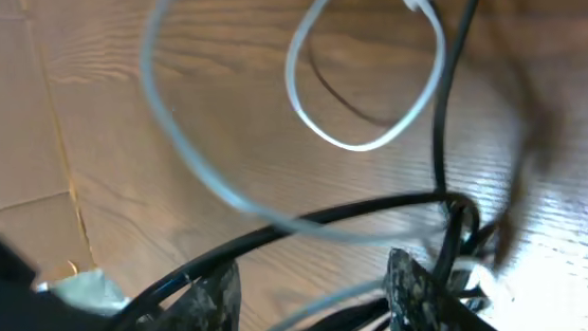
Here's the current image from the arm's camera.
Question: Compared with the point at (572, 306), is the point at (243, 89) closer to the camera? Answer in JSON.
Answer: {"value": false}

Question: the depth at the point at (77, 38) in cm? No need to be exact. Answer in JSON.
Answer: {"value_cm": 55}

Question: In this picture, how far from the camera is the point at (108, 141) in cm? No need to be exact. Answer in JSON.
Answer: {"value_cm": 57}

Question: For the point at (203, 296) and the point at (576, 68), which is farther from the camera? Answer in JSON.
Answer: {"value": "point at (576, 68)"}

Question: How far is the point at (104, 145) from where the picture was taken in cm? No need to be exact. Answer in JSON.
Answer: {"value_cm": 59}

